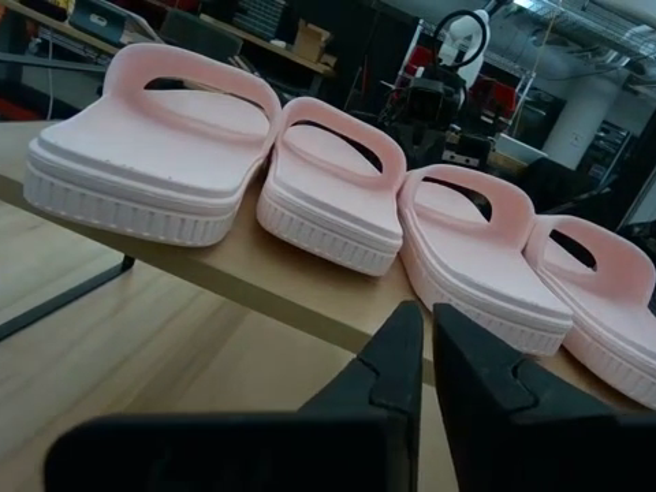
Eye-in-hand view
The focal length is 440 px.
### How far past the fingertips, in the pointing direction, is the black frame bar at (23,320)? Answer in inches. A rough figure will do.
6 in

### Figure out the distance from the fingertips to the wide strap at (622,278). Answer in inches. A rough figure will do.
11 in

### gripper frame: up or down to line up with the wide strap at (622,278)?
down

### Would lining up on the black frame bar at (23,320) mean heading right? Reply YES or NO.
NO

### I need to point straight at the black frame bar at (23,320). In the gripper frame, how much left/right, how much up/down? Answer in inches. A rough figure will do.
10 in to the left, then 3 in down

